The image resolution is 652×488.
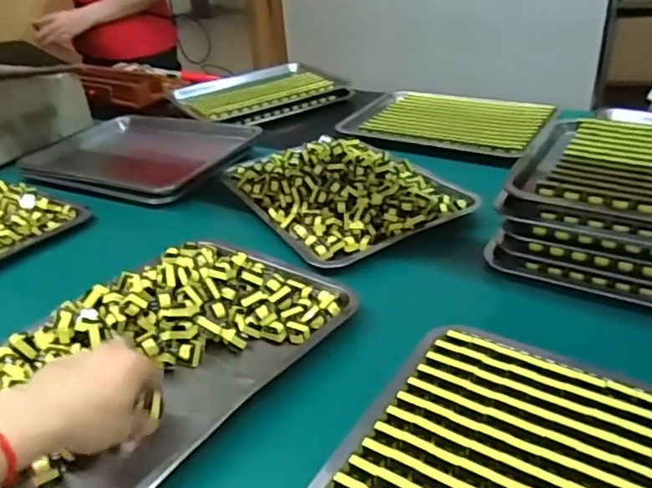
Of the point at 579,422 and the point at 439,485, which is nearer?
the point at 439,485

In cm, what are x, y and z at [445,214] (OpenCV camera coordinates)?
(16.8, -4.2, 79.3)

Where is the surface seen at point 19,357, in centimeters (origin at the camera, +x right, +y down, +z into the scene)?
(-29.1, 10.8, 53.3)

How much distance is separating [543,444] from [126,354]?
0.339m

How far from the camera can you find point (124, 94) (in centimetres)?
137.1

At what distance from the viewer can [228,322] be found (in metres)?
0.610

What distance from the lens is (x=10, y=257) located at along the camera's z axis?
0.807m

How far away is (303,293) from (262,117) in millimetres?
695

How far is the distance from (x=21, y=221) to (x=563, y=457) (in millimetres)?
771

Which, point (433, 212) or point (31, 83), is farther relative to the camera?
point (31, 83)

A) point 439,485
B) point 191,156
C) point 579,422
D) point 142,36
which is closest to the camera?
point 439,485

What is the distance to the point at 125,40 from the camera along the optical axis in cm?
179.6

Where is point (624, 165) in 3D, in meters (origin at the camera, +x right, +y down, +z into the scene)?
(0.365, -0.097, 0.686)

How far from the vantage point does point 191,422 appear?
493mm

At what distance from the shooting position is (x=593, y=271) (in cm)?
64.9

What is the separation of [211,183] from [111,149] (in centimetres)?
28.9

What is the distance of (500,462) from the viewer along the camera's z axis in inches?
17.16

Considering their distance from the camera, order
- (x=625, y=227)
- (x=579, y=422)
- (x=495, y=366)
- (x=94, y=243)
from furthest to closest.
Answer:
(x=94, y=243)
(x=625, y=227)
(x=495, y=366)
(x=579, y=422)

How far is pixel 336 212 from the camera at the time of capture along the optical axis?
30.87 inches

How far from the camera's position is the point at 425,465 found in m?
0.436

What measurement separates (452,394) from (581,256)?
26.9 cm

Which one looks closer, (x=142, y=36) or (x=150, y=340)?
(x=150, y=340)

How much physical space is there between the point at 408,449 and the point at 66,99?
1108 millimetres
